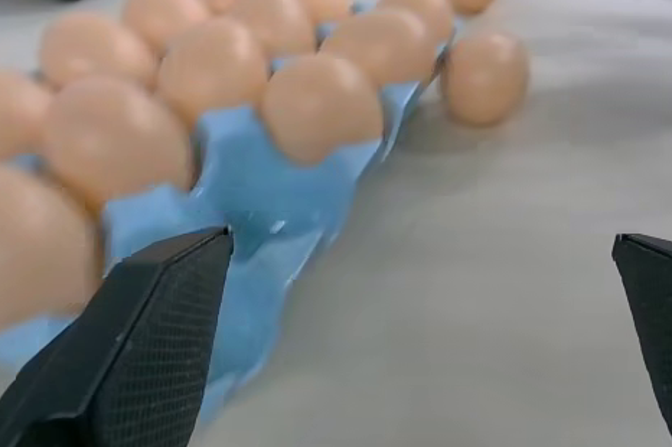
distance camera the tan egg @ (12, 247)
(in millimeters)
136 mm

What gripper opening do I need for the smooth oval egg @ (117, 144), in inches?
1.5 in

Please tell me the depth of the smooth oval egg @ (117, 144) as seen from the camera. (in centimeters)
16.2 cm

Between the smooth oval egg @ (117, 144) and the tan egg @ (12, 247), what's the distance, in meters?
0.040 m

